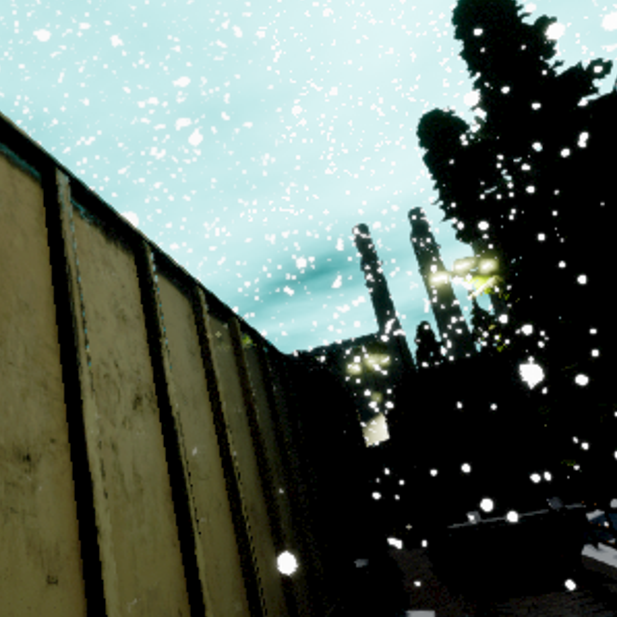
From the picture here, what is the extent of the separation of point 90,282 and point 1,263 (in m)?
0.85

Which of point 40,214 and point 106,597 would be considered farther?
point 40,214

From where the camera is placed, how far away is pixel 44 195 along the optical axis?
3.00 metres

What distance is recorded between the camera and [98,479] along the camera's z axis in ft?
8.95

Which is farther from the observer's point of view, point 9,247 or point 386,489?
point 386,489

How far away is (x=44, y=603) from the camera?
7.45 feet

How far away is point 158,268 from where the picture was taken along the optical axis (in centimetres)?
458

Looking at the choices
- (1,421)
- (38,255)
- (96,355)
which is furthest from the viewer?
(96,355)

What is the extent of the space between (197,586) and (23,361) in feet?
5.85

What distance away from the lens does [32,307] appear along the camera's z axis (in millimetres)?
2647

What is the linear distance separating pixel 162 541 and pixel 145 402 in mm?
726

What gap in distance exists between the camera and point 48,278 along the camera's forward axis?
2.86 metres

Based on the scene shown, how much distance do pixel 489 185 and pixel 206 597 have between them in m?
25.9

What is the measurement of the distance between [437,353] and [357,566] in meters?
70.1

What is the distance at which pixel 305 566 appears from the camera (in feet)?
22.6

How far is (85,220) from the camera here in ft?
11.4

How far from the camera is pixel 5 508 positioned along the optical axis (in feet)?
7.08

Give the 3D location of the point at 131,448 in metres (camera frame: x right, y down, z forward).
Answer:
(-0.92, 0.71, 3.35)

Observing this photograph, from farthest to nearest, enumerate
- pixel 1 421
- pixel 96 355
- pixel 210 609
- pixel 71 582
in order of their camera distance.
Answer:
pixel 210 609, pixel 96 355, pixel 71 582, pixel 1 421

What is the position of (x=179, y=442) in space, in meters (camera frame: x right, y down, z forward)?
(-0.77, 0.77, 3.86)

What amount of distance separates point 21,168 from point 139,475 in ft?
5.41

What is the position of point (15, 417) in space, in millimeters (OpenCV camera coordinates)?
(-1090, 406, 2340)

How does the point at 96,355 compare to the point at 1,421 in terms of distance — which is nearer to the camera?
the point at 1,421
